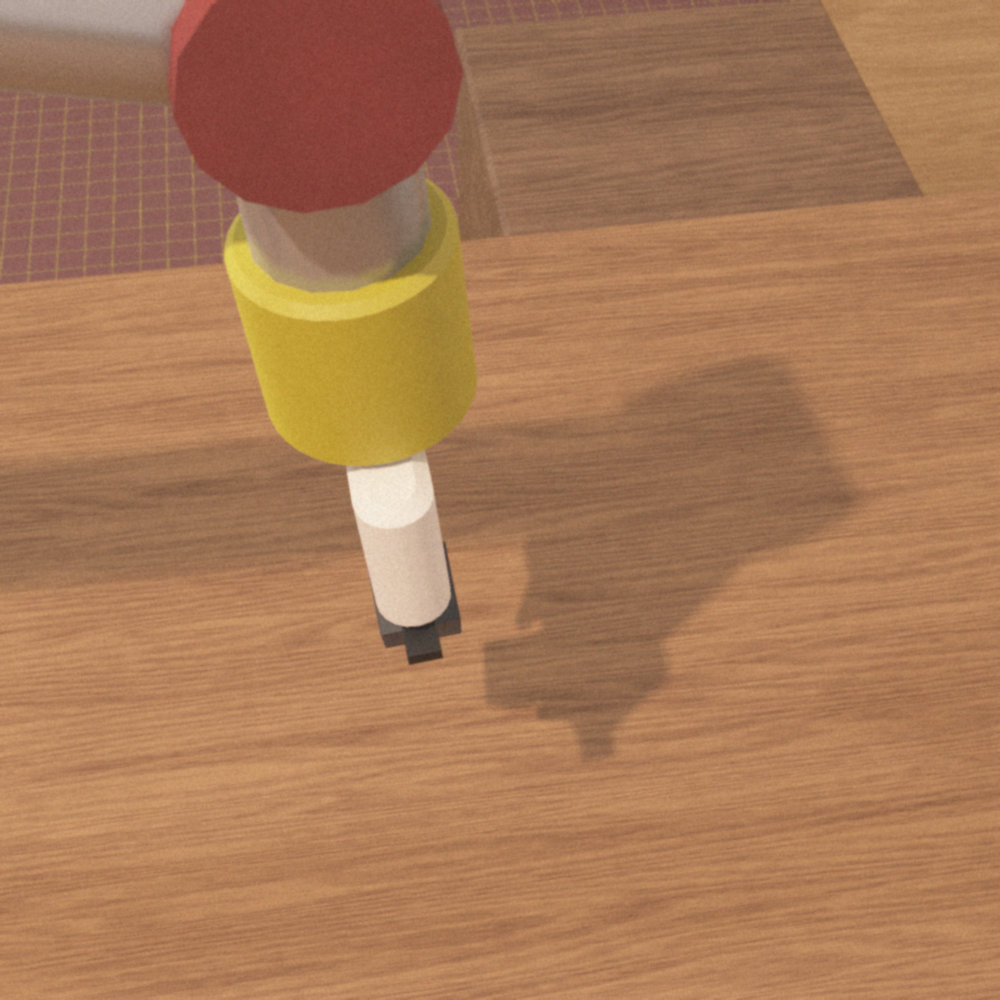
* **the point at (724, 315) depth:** 84 cm
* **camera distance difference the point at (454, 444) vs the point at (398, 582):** 31 cm
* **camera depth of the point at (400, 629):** 54 cm
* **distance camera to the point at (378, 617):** 54 cm
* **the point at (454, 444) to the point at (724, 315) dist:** 18 cm
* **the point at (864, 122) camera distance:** 106 cm
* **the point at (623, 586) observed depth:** 72 cm
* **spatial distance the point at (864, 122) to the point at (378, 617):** 67 cm
